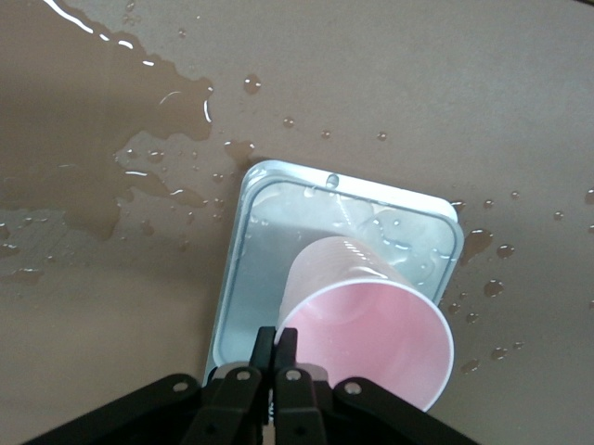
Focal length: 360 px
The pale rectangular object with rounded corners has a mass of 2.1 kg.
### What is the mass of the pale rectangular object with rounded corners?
The pale rectangular object has a mass of 2.1 kg.

### What's the z-distance of the pink cup @ (x=367, y=338) from the camera, in centimeters?
approx. 21.4 cm

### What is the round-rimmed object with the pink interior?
A cup

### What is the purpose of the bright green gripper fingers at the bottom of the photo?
The gripper fingers are black, not green.

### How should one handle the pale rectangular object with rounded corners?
It should be held firmly by its edges, as its wet surface may be slippery.

